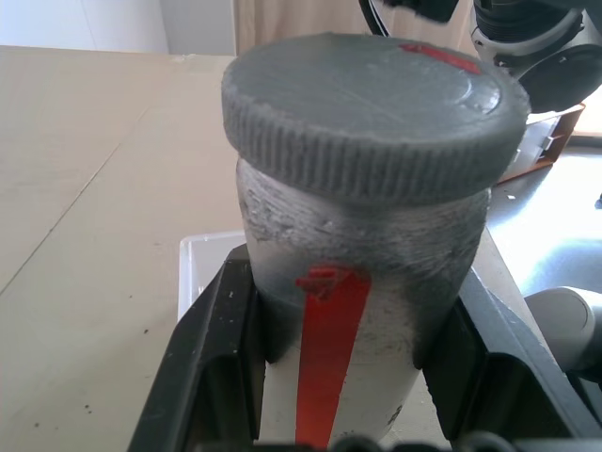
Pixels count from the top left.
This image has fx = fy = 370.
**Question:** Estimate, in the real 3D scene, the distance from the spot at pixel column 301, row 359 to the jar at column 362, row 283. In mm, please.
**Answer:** 22 mm

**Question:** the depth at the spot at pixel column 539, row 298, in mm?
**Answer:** 398 mm

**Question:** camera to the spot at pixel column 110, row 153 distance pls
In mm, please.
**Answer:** 414 mm

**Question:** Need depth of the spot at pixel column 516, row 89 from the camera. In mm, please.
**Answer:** 62 mm

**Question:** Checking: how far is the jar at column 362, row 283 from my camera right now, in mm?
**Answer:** 58 mm

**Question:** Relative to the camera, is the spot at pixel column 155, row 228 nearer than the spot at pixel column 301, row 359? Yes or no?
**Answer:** No

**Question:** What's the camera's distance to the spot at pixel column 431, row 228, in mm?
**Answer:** 55 mm

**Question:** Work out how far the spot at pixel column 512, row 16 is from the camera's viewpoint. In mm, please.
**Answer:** 233 mm

